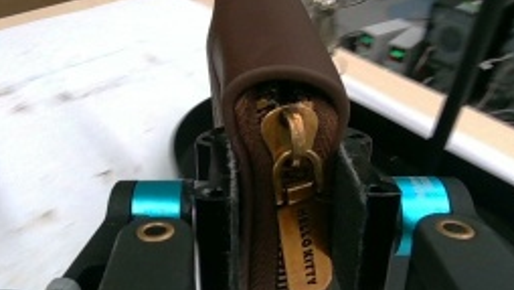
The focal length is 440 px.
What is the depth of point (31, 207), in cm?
29.1
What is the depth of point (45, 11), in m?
0.563
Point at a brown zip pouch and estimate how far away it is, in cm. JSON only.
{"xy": [278, 94], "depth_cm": 9.7}
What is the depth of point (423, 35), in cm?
147.2
